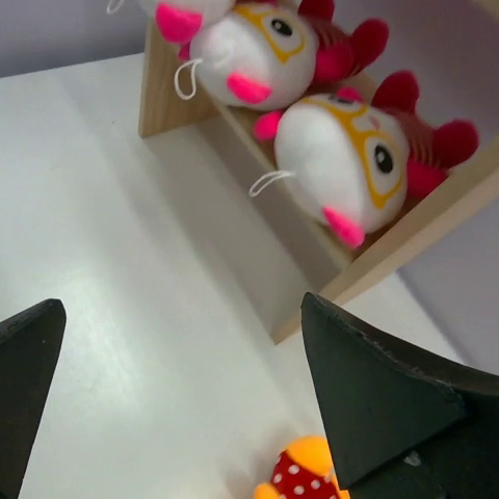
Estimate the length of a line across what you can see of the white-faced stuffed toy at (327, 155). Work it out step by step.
Actual size ≈ 13.6 cm
Opposite edges: (259, 120), (405, 195)
Size in pixels = √((405 − 259)² + (195 − 120)²) = 164 px
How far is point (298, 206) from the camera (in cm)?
35.2
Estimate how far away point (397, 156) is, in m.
0.32
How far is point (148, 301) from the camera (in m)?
0.53
